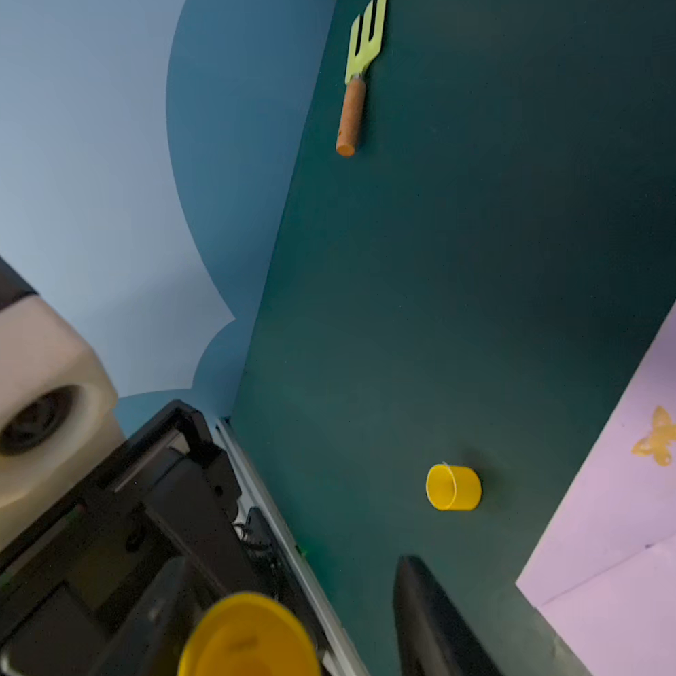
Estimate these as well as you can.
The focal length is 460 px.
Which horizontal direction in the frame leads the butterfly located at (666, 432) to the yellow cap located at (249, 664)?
Left
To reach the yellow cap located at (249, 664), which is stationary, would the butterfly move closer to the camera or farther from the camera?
Closer
